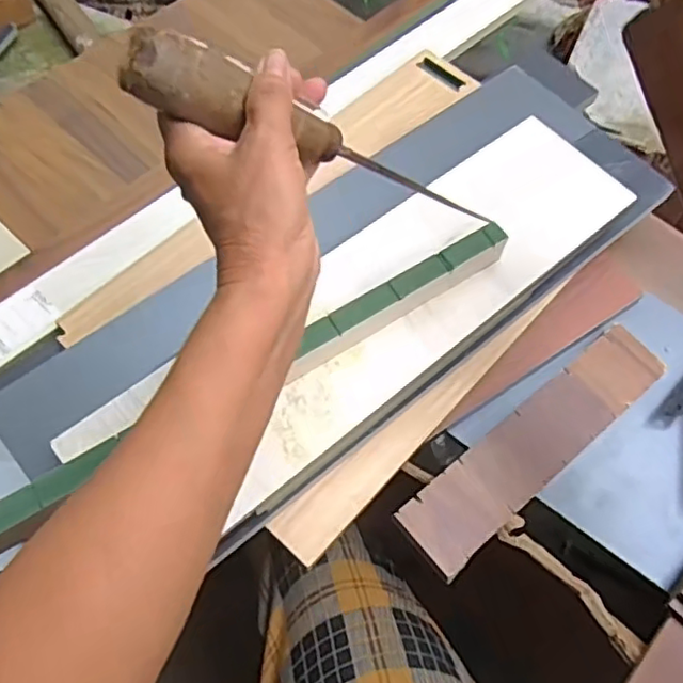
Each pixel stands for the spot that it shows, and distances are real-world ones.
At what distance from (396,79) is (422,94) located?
0.031 m

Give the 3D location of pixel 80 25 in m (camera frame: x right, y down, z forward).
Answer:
(-0.543, -0.658, 1.422)

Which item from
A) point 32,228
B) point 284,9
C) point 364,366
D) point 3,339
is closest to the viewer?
point 364,366

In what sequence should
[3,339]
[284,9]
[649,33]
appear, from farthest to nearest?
[284,9]
[3,339]
[649,33]

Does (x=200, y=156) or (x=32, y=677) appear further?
(x=200, y=156)

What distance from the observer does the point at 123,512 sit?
0.882ft

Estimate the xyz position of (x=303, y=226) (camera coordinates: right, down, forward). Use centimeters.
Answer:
(-1.7, -5.1, 30.4)

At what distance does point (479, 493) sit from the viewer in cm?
51.4

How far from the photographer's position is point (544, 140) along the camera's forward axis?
0.589 m

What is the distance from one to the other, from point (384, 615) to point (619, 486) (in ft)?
0.689

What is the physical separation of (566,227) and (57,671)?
0.463 m

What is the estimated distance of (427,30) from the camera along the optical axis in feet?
2.368

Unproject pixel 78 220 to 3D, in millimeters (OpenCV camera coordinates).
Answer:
(-241, -111, 626)

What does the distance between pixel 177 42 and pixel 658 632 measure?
0.485m

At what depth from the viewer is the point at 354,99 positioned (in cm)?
65.9

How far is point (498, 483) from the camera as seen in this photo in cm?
51.9

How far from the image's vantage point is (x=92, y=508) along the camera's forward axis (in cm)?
27.1

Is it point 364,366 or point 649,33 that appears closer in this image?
point 649,33

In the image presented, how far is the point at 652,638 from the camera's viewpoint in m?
0.482

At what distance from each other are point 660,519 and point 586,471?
2.57 inches

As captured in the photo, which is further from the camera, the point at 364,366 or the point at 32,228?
the point at 32,228

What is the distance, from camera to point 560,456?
0.530m

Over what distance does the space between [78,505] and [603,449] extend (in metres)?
0.425
